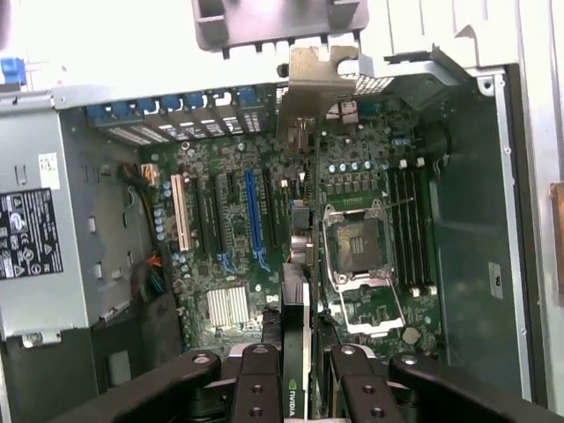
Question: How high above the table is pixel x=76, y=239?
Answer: 13.3 centimeters

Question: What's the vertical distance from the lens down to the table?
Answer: 39.4 centimeters

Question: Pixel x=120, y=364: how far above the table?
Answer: 10.4 centimeters

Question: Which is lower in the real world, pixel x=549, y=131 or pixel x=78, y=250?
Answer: pixel x=78, y=250

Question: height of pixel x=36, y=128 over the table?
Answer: 14.4 centimeters

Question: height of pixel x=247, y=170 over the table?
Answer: 0.0 centimeters

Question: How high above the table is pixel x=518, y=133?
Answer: 15.1 centimeters

